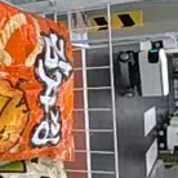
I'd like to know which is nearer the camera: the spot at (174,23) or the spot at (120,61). the spot at (174,23)
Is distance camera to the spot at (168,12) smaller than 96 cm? no
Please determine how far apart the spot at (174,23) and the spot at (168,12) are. 9 cm
